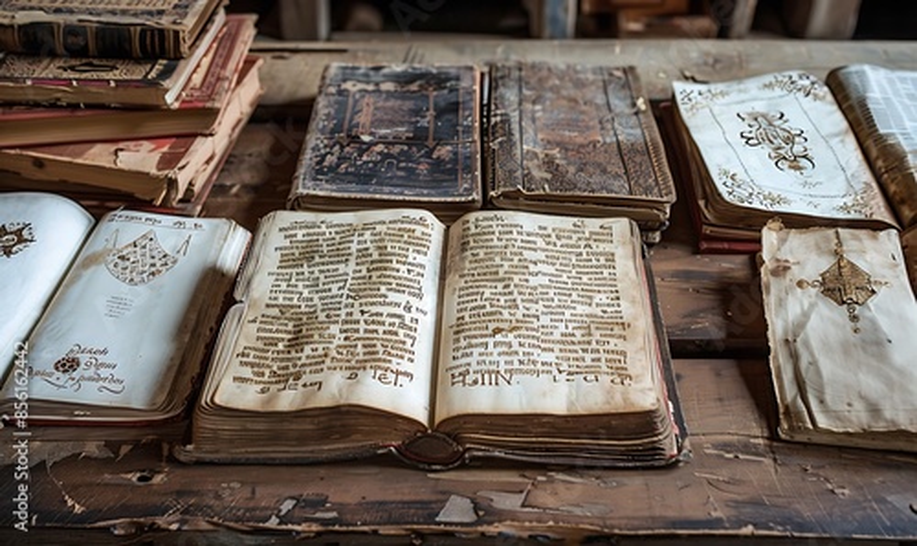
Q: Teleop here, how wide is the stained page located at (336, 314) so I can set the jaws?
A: About 19.8 cm across.
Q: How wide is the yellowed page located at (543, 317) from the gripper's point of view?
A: Best guess: 16.0 cm.
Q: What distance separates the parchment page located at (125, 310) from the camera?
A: Roughly 106.8 cm.
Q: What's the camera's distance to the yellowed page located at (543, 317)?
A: Maybe 103.7 cm.
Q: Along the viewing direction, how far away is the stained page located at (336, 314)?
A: 103.5 cm, roughly.
